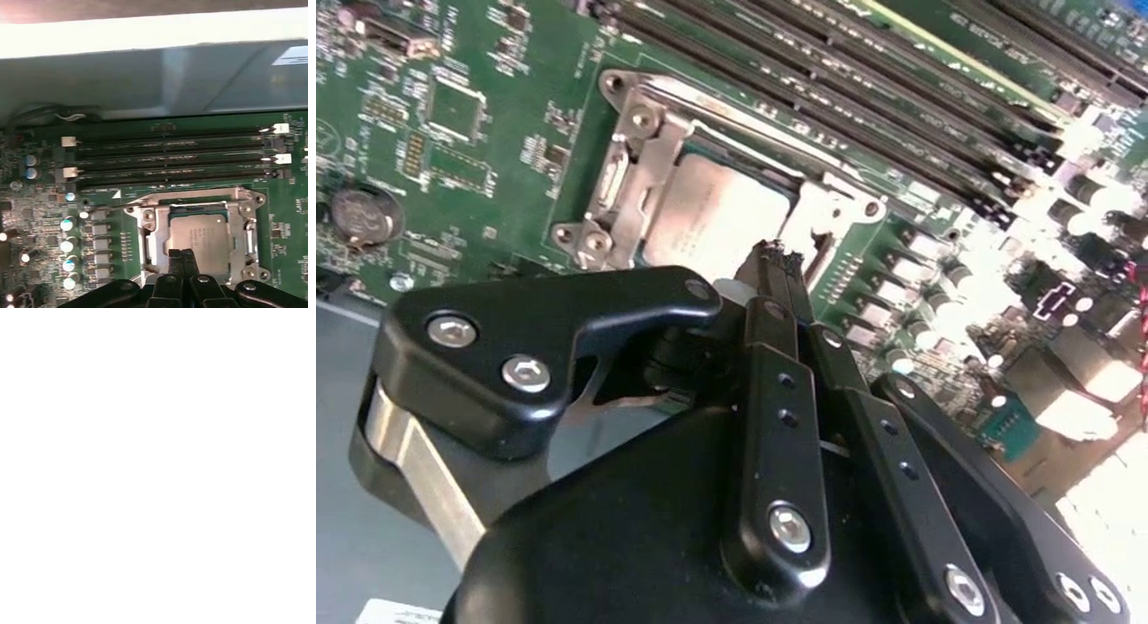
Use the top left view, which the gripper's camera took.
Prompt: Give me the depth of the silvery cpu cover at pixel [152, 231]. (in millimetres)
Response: ~185mm

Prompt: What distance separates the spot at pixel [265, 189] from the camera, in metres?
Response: ~0.190m

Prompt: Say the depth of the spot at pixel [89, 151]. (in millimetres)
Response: ~191mm

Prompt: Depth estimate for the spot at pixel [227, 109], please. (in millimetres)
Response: ~185mm

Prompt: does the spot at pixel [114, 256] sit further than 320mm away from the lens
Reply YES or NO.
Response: NO

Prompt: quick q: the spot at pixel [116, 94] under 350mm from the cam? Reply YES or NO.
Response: YES

